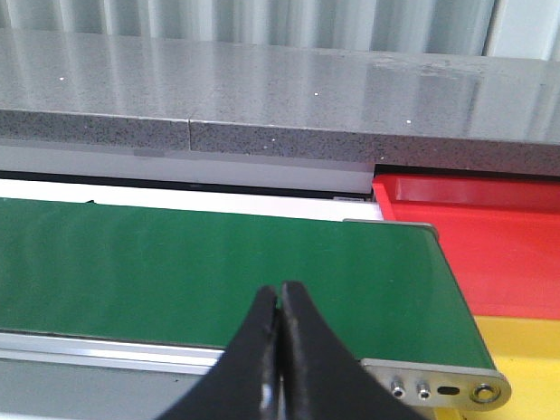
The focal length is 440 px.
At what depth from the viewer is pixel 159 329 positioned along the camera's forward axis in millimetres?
261

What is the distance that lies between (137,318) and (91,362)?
1.31 inches

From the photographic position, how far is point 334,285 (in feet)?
0.988

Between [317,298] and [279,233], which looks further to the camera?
[279,233]

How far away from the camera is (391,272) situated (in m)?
0.316

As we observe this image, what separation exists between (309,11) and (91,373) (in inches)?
34.09

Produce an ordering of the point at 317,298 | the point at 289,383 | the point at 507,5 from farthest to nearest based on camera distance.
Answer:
the point at 507,5, the point at 317,298, the point at 289,383

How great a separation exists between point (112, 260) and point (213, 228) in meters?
0.079

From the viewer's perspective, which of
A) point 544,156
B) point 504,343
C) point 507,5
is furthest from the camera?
point 507,5

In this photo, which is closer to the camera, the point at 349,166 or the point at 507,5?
the point at 349,166

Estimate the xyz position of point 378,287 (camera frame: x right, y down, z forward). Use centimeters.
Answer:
(6.6, 5.2, 30.1)

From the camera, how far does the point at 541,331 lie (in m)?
0.337

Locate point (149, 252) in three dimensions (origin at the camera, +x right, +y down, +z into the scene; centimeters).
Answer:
(-9.4, 3.1, 32.3)

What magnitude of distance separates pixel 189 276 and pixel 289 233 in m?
0.089

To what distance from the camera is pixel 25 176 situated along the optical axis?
58.1cm

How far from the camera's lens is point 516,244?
480 mm

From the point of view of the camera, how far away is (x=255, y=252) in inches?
13.00

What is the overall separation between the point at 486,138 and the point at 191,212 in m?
0.337

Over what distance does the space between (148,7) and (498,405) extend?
37.93 inches

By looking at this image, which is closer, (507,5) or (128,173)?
(128,173)

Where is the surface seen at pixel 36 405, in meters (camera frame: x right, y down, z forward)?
(-0.152, 0.123, 0.284)

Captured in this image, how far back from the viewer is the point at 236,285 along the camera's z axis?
0.297 m

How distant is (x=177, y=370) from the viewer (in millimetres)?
257
